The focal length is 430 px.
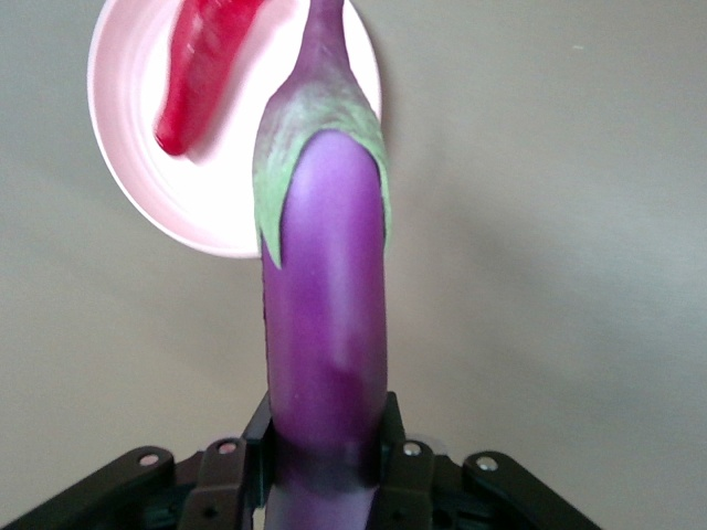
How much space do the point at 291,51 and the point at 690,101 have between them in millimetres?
249

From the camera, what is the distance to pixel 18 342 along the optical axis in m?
0.378

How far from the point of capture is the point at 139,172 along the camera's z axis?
1.007 ft

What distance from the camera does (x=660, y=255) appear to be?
0.279 meters

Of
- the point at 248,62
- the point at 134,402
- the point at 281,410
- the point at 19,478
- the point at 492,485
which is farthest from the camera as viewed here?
the point at 19,478

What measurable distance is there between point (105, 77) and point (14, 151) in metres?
0.114

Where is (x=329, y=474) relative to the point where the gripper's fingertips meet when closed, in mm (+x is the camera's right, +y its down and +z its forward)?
(3, -4, -44)

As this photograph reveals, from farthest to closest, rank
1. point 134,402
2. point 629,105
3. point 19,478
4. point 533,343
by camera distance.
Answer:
point 19,478 > point 134,402 > point 533,343 > point 629,105

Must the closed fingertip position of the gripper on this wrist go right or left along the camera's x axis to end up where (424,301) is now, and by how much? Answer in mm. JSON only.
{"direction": "right", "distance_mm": 60}

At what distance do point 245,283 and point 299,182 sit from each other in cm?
23.9

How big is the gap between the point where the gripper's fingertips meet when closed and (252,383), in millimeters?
203

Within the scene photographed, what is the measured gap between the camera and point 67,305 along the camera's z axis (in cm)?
36.0

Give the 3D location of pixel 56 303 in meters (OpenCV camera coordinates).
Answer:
(-0.255, 0.028, 0.361)

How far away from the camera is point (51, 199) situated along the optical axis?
1.110 feet

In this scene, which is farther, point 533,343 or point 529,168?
point 533,343

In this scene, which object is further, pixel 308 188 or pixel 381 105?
pixel 381 105

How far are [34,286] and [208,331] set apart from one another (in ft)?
0.520

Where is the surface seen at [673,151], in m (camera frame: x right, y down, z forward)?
(0.197, -0.073, 0.264)

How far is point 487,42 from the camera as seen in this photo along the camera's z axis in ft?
0.870

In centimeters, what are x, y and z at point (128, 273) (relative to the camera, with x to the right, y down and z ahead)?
(-18.4, 0.3, 34.4)

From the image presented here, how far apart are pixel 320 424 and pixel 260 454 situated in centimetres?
2.3

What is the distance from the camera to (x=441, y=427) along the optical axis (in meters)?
0.334

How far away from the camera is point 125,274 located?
0.344 metres

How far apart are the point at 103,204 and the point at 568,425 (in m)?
0.394

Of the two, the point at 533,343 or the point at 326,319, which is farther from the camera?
the point at 533,343

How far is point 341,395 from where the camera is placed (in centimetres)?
11.6

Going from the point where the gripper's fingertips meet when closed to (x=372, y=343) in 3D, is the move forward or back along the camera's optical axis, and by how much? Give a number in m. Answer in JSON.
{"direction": "back", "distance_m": 0.044}
